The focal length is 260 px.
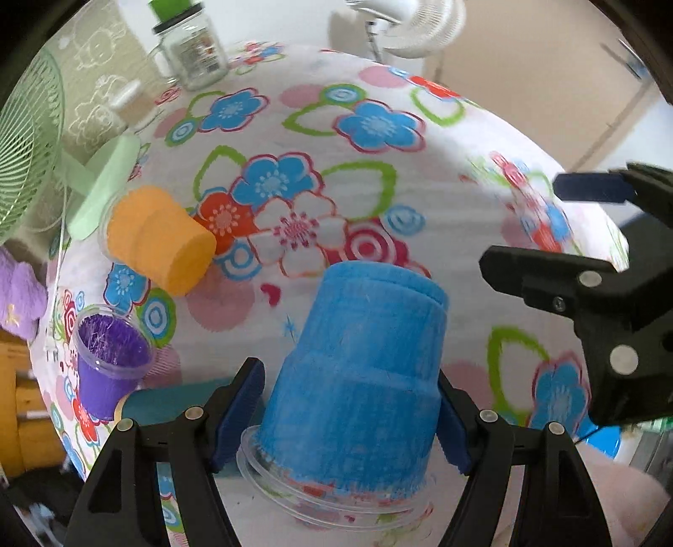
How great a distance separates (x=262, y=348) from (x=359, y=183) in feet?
0.469

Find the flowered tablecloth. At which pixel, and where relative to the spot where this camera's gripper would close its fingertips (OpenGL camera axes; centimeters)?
[337,139], offset (-0.1, 17.1, -7.1)

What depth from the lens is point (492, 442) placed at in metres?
0.057

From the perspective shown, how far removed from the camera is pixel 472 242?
17.4 centimetres

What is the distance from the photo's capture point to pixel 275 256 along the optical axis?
183 millimetres

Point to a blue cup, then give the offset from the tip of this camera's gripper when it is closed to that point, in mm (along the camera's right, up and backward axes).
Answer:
(362, 379), offset (7, 11, 63)

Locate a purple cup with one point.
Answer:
(107, 358)

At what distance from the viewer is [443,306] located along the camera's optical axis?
0.286 feet

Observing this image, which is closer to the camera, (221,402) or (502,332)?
(221,402)

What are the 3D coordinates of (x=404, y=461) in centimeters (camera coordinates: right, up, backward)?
(1.9, -4.9, -6.2)

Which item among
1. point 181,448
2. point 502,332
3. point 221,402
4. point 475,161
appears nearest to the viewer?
point 181,448

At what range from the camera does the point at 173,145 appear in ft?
0.737

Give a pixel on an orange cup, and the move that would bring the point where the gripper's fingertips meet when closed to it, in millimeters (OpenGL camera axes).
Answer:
[160, 240], offset (-116, 69, -7)

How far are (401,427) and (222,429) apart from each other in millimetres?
53

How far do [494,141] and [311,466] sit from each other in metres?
0.294

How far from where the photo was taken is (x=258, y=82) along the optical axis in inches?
9.30

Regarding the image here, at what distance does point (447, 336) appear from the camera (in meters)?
0.163

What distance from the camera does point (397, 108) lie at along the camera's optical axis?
8.18 inches

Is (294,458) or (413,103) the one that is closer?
(294,458)

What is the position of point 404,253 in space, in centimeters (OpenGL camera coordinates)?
(4.6, 2.8, -17.6)

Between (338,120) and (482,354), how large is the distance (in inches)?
9.30
